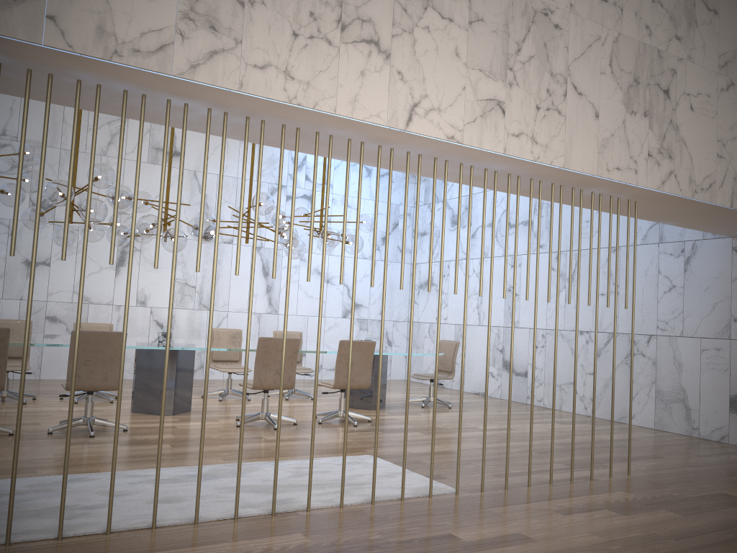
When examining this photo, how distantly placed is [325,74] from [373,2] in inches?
24.9

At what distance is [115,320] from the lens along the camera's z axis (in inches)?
425

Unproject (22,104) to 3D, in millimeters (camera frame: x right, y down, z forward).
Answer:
(-5516, -2738, 10180)

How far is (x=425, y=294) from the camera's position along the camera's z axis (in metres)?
13.3

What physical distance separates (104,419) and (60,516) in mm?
3423

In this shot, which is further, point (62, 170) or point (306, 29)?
point (62, 170)

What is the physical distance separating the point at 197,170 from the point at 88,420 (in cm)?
630

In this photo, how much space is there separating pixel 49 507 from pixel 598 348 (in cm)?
771

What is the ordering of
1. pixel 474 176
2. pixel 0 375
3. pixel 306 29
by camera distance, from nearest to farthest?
pixel 306 29
pixel 474 176
pixel 0 375

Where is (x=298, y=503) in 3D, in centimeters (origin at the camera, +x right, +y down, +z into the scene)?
(-46, 148, 416)

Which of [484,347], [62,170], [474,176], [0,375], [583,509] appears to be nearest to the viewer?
[583,509]

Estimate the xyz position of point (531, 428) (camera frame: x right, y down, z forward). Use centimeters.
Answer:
(129, 120, 506)

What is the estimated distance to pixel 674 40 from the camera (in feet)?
18.8

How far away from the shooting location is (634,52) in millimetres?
5427

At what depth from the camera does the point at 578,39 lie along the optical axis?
5.08 m

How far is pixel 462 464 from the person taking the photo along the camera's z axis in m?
5.73

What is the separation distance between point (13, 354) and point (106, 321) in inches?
104

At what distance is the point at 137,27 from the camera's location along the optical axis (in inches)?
133

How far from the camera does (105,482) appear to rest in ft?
14.4

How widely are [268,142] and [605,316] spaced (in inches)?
255

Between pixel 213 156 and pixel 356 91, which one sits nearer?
pixel 356 91

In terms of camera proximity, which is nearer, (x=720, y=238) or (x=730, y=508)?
(x=730, y=508)

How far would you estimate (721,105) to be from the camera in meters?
6.05
